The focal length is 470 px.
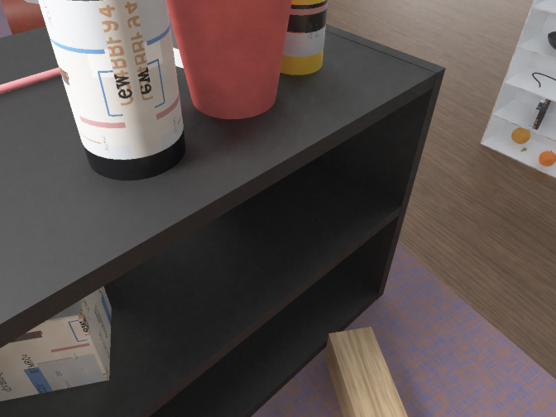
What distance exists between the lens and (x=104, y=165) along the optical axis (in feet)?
0.86

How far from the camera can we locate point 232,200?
267 millimetres

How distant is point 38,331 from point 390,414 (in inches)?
12.01

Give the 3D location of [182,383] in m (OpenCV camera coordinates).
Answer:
(-0.068, 0.124, 0.331)

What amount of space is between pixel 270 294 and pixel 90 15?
9.83 inches

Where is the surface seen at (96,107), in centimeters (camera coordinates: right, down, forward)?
(-9.2, -5.1, 23.6)

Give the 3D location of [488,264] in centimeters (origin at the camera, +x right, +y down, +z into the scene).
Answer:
(72.2, 19.1, 161.8)

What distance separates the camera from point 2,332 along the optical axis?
19.7cm

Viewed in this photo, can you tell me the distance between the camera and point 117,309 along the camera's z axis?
0.37 m

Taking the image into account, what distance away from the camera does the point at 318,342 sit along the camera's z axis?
0.51 meters

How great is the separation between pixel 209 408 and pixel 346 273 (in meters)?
0.23

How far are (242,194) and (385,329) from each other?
13.44 inches

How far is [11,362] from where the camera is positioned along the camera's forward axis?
0.945ft

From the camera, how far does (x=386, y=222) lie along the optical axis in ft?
1.53

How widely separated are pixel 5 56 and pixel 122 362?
266 mm

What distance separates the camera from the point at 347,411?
448 mm

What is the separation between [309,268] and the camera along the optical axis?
1.333 feet

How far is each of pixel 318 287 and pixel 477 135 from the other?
6.327 feet
